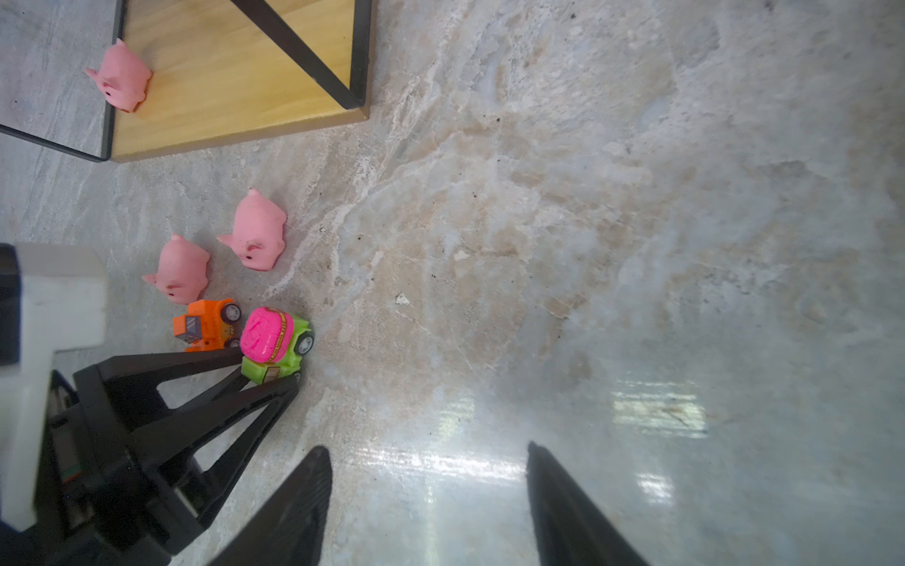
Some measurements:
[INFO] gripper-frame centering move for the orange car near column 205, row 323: left 15.1 centimetres, down 3.4 centimetres
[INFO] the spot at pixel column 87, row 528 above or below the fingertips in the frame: below
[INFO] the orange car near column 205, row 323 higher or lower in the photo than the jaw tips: higher
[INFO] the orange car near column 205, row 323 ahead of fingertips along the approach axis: 12.3 centimetres
